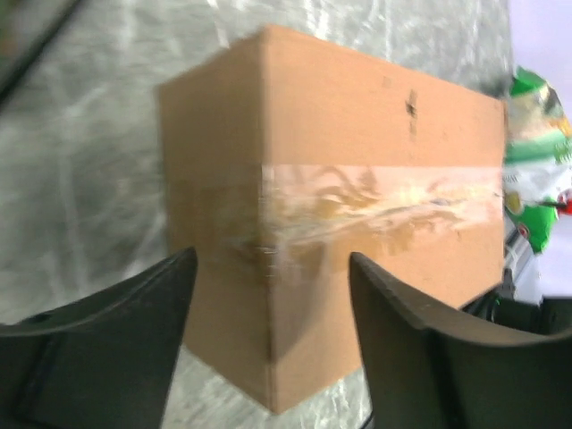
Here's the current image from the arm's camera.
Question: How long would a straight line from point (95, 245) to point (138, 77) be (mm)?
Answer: Approx. 99 millimeters

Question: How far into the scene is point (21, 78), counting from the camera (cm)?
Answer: Approx. 16.7 centimeters

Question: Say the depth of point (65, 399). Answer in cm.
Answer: Approx. 6.6 centimeters

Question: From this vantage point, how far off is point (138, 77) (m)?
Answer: Approx. 0.202 meters

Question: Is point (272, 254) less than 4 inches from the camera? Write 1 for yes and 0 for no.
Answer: 0

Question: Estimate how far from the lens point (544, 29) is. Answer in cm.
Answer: Approx. 60.0 centimeters

